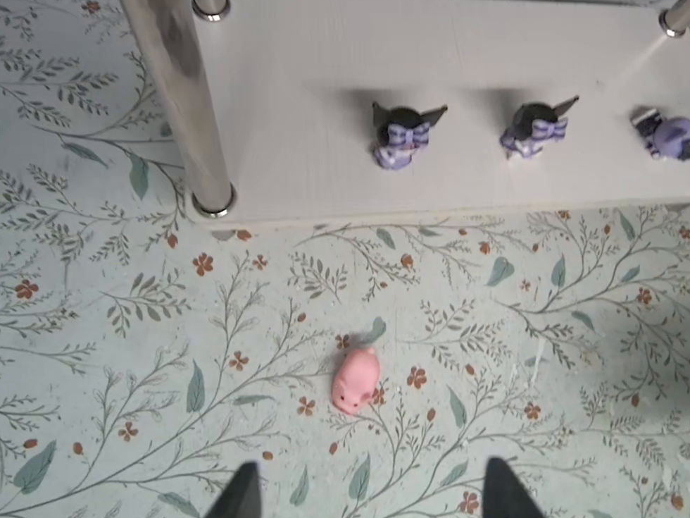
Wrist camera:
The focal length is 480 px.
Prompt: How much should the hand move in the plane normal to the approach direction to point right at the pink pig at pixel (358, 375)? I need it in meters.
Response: left 0.006, down 0.176

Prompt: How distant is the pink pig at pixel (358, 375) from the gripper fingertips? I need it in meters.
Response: 0.275

